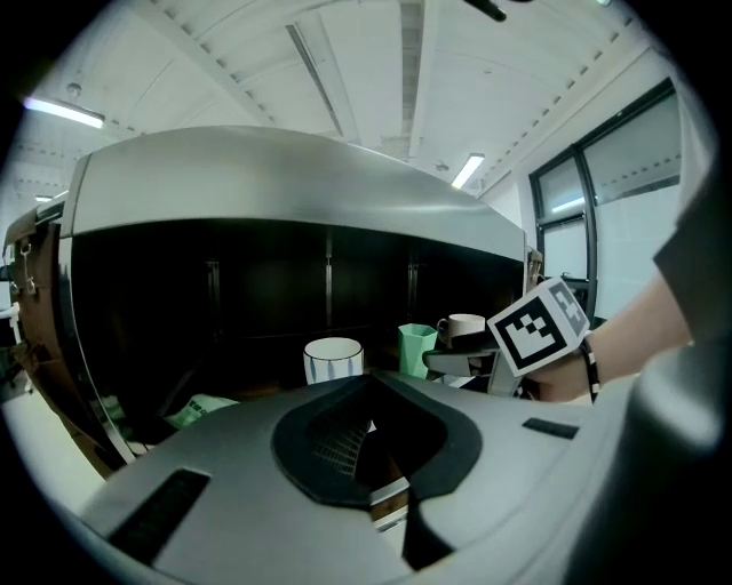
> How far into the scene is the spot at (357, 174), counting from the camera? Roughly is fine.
~13 cm
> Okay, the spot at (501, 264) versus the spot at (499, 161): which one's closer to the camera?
The spot at (501, 264)
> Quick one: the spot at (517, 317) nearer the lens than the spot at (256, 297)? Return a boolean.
True
